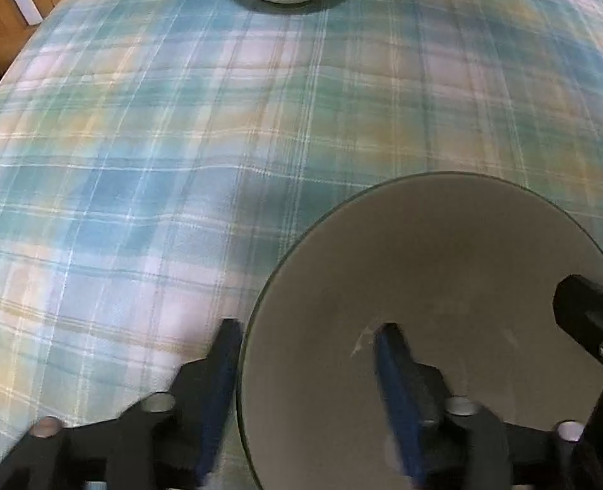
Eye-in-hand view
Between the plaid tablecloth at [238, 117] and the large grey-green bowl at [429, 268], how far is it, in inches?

around 5.6 inches

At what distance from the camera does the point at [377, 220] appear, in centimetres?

around 11.6 centimetres

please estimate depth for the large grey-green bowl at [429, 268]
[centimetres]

around 12.9 centimetres

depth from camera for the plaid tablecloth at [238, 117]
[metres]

around 0.215 metres

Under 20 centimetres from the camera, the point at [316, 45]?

no

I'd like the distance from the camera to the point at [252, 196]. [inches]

around 7.7 inches

